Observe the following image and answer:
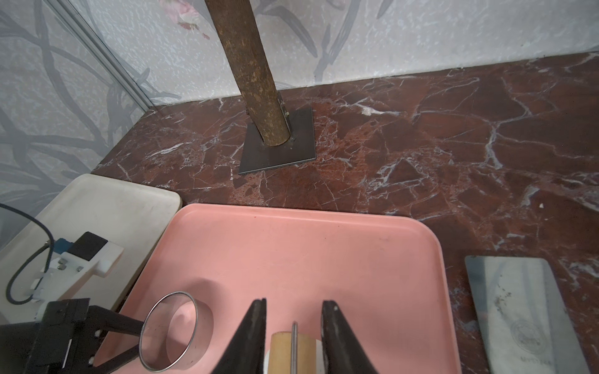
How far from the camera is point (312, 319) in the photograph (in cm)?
22.4

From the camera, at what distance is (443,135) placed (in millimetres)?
316

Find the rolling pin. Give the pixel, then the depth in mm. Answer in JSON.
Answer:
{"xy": [280, 353], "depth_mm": 64}

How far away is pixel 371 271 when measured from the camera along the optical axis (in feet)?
0.773

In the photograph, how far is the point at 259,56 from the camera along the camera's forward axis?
0.291m

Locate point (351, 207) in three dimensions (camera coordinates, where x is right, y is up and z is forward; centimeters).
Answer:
(8.1, -2.5, 29.1)

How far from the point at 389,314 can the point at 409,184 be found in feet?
0.519

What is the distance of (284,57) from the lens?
0.493 metres

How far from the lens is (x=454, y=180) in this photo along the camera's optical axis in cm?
27.2

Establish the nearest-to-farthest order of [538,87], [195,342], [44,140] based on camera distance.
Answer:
[195,342] → [538,87] → [44,140]

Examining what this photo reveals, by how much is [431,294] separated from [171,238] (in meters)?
0.358

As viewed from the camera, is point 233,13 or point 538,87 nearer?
point 233,13

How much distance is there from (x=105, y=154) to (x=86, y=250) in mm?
529

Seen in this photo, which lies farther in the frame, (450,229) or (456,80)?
(456,80)

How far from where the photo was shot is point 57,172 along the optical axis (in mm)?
536

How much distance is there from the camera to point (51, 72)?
51.5 cm

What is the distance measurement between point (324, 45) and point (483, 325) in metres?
0.492

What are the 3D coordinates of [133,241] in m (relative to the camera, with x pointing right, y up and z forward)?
(-0.273, -0.085, 0.360)
